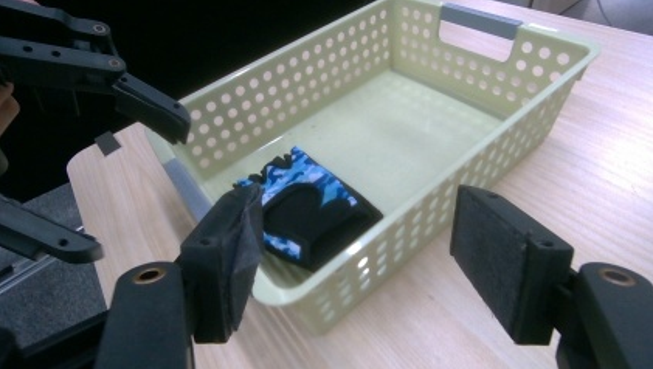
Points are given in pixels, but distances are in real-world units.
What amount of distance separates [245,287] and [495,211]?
6.4cm

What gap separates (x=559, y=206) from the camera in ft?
0.838

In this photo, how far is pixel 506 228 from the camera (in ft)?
0.251

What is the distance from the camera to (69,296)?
1043 millimetres

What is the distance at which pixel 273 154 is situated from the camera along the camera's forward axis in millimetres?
346

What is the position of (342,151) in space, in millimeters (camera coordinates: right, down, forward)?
(15, -33, 334)

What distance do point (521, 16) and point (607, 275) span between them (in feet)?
1.621

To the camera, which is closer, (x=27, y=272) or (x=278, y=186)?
(x=278, y=186)

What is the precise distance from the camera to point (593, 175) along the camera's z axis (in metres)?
0.269

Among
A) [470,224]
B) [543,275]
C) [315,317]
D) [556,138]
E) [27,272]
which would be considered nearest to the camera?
[543,275]

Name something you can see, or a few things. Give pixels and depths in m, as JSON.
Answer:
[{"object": "glove", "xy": [317, 211], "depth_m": 0.256}]

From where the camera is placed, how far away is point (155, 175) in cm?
35.7

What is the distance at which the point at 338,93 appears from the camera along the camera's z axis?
385 millimetres

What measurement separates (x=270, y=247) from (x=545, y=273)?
0.200 meters

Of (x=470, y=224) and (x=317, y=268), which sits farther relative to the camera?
(x=317, y=268)

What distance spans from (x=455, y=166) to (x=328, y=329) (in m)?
0.132

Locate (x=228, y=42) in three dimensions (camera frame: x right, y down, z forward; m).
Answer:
(-0.311, -0.451, 1.067)

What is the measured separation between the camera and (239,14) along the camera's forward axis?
1042mm
